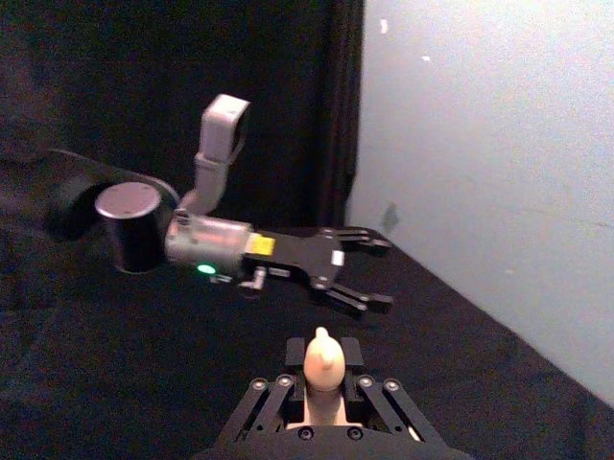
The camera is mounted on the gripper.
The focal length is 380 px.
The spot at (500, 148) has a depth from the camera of 53.3 cm.
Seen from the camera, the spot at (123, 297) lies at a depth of 53.0 cm.
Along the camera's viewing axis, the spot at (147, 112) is 82.6 cm out.
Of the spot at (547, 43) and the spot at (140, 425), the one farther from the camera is the spot at (547, 43).
